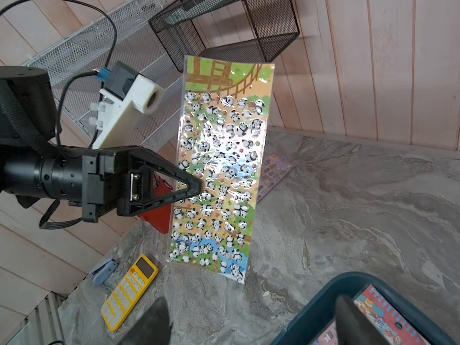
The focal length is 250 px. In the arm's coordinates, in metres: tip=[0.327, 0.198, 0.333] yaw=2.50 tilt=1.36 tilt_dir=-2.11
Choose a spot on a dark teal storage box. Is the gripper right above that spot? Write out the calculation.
Dark teal storage box: at (297, 331)
Where the gripper would land: below the image
Offset right in the image ~ -0.058 m
Offset up in the image ~ 0.084 m
Image right, in the arm's axes = (cos(yaw), sin(yaw)) = (cos(2.50), sin(2.50)) = (-0.801, 0.598)
Image up, in the arm's axes = (-sin(yaw), cos(yaw)) = (-0.598, -0.801)
Move = offset right * image right + offset up * image up = -0.058 * (-0.801, 0.598) + 0.084 * (-0.598, -0.801) = (-0.004, -0.102) m
Goal = tip + move = (0.327, 0.198) + (-0.004, -0.102) = (0.323, 0.096) m
Distance to move = sqrt((-0.004)**2 + (-0.102)**2) = 0.102 m
Lined up (within 0.02 m)? 0.102 >= 0.02, so no
